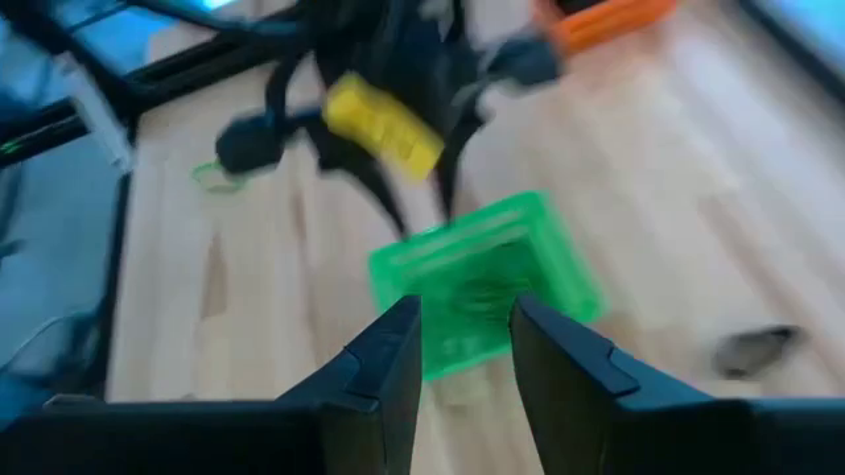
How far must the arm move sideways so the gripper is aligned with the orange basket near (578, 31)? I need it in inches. From here, 5.5 in to the right.
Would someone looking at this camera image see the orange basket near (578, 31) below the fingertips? Nope.
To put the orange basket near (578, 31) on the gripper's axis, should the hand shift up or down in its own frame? You'd move up.
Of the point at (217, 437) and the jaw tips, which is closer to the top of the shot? The jaw tips are nearer the top of the shot than the point at (217, 437).
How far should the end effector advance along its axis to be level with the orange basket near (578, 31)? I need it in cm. The orange basket near (578, 31): 39.0 cm.
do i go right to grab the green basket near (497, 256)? yep
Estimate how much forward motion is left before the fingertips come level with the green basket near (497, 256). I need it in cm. About 25.2 cm.
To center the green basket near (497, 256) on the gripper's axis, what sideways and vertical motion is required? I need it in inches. It's 1.8 in to the right and 3.6 in down.
